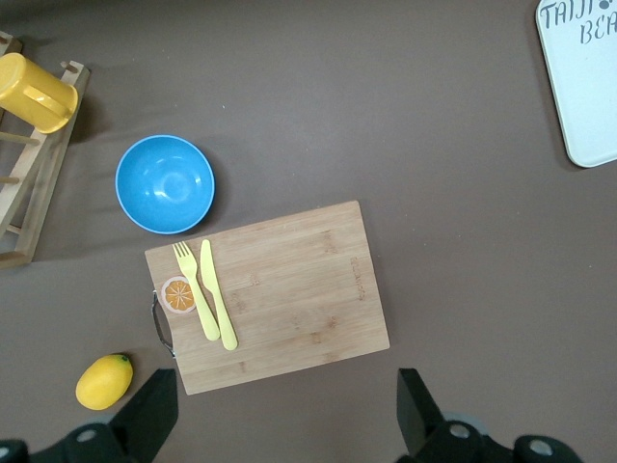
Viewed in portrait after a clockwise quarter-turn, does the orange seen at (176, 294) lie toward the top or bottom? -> top
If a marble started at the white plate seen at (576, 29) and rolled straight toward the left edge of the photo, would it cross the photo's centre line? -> yes
